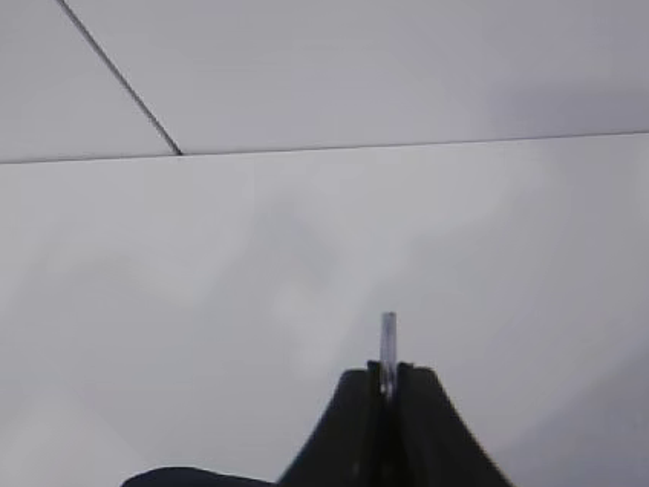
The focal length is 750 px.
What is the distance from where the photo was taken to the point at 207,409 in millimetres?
442

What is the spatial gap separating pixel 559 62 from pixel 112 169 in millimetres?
369

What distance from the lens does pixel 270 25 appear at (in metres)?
0.467

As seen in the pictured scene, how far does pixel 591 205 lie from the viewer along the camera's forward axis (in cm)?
42.7

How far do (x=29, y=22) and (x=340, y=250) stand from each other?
261 mm

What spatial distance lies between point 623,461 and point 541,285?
0.108 meters

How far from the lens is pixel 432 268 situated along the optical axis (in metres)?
0.444

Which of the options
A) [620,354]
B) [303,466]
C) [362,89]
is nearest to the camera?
[303,466]

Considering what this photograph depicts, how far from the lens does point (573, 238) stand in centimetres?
41.9

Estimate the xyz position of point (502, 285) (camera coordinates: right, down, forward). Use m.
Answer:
(0.101, 0.024, 0.418)

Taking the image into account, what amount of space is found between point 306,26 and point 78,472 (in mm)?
295

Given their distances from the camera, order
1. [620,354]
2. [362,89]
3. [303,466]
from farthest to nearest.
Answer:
[362,89], [620,354], [303,466]

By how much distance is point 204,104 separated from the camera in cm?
55.2

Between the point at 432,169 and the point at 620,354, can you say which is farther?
the point at 432,169

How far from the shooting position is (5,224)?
0.636 metres

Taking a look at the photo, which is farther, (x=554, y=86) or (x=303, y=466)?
(x=554, y=86)

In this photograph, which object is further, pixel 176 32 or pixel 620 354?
pixel 176 32

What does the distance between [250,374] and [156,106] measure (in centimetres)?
23.0

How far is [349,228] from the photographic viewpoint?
490 mm

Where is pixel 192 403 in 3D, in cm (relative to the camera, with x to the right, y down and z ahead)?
(-7.7, 9.4, 45.0)

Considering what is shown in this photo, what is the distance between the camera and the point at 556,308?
1.300 feet

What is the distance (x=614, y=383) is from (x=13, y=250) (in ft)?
1.513

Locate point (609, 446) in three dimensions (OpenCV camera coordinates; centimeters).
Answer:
(13.3, 9.5, 34.1)
